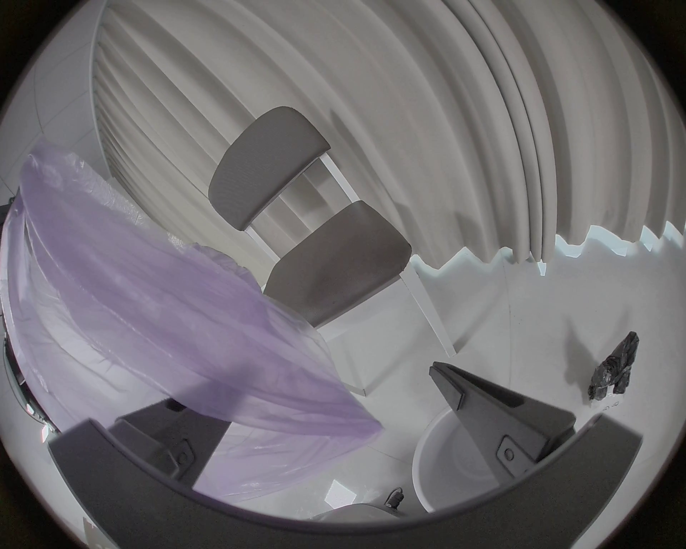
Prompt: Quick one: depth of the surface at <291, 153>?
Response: 45.1cm

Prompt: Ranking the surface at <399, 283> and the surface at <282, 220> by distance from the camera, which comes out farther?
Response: the surface at <282, 220>

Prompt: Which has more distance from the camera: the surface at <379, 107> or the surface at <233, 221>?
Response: the surface at <233, 221>

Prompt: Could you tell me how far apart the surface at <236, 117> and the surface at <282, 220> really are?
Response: 51.7cm

